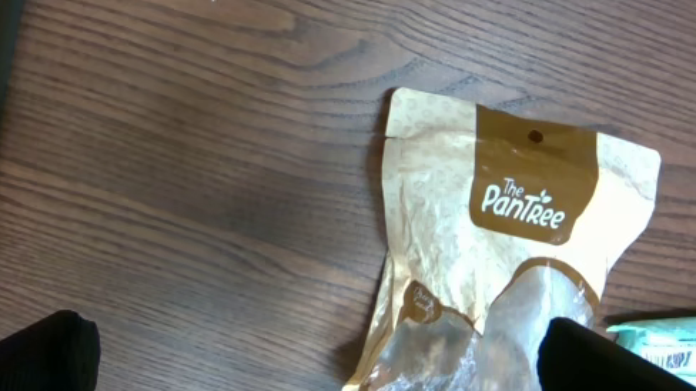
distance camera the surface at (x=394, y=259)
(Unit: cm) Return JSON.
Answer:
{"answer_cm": 25.0}
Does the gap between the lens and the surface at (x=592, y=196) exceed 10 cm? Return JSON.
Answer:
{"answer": true}
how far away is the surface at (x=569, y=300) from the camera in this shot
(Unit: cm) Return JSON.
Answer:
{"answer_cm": 26.2}
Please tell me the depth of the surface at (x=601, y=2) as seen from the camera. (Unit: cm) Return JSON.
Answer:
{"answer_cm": 24.9}
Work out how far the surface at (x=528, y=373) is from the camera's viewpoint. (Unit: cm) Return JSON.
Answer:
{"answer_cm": 25.5}
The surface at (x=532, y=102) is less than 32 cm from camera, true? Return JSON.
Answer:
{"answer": true}
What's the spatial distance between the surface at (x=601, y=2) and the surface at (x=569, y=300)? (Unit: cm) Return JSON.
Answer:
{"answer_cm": 16.0}
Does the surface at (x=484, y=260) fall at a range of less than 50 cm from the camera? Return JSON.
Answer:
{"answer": true}
